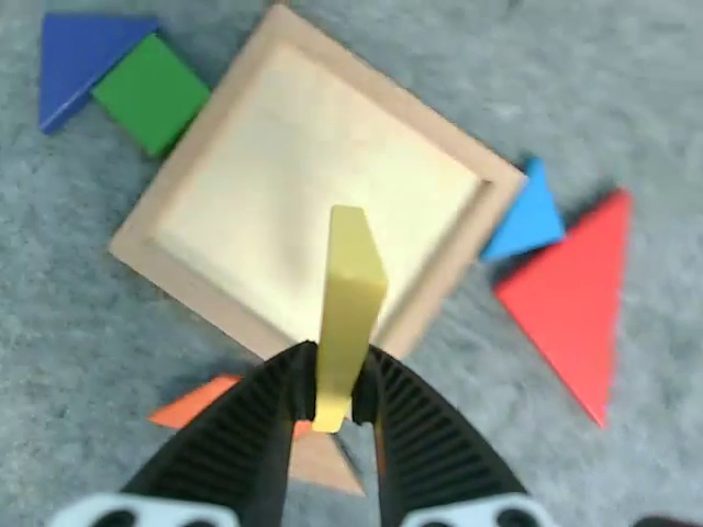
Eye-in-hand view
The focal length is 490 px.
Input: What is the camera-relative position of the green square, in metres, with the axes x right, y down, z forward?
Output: (-0.084, -0.068, 0.198)
